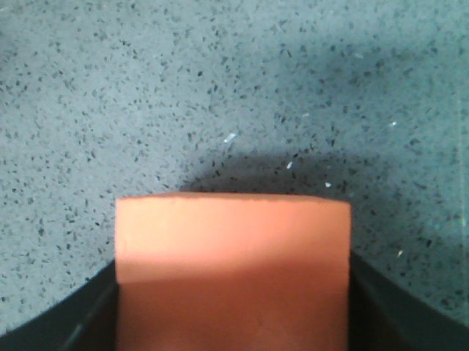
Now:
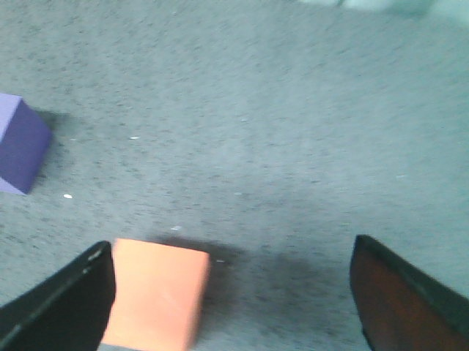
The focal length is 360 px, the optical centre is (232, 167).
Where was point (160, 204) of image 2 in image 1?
[185, 100]
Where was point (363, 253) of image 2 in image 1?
on the gripper
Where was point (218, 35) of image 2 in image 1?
out of view
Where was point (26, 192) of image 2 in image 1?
out of view
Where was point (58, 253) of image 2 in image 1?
[33, 218]
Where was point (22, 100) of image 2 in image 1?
out of view
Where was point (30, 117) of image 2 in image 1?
out of view
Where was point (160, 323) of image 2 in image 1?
out of view
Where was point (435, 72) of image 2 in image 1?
out of view
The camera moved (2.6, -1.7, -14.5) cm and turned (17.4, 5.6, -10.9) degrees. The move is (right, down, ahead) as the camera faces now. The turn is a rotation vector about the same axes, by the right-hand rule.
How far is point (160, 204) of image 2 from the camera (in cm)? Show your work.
In image 1: (185, 100)
Lens distortion: small
With the camera's turn undone = (185, 100) rotated by (-17.4, -5.6, 10.9) degrees = (153, 198)
Disparity in x = 153 - 160 = -7 px, too small to triangulate
Depth ≈ 30.6 cm
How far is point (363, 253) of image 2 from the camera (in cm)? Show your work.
In image 1: it moves with the camera, so can't triangulate
Depth ≈ 10.6 cm
